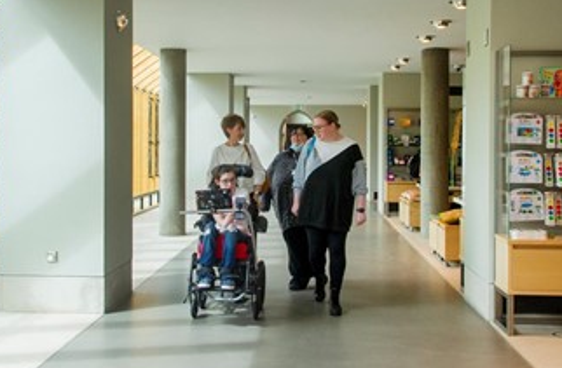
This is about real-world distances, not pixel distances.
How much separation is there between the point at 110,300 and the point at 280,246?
445 centimetres

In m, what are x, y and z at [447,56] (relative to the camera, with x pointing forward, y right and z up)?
(11.82, 2.52, 1.93)

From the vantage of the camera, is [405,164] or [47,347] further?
[405,164]

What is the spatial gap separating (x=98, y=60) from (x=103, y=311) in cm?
207

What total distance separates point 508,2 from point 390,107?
30.3 ft

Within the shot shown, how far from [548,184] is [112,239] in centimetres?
356

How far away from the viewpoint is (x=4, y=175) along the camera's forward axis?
6447 mm

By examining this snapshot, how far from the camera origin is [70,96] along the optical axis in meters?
6.40

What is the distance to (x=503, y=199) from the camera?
602cm

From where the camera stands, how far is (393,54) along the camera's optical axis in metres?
12.6

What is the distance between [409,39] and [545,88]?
513cm

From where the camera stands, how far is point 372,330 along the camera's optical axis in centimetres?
592

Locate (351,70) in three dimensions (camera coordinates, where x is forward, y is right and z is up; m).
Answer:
(15.22, 1.38, 2.22)

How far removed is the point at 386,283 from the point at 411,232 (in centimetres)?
478

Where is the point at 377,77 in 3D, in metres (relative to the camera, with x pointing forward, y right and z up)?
(16.56, 2.05, 2.26)

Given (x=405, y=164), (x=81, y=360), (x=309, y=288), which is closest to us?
(x=81, y=360)

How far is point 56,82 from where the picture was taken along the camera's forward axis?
21.0 feet

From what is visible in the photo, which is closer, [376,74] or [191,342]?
[191,342]

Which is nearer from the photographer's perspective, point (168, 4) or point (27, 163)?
point (27, 163)

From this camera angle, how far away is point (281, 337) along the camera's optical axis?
5676mm

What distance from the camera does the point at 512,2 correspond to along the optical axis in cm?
611

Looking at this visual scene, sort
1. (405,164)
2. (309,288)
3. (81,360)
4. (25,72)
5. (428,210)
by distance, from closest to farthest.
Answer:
(81,360) → (25,72) → (309,288) → (428,210) → (405,164)

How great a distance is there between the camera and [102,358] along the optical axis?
508 centimetres
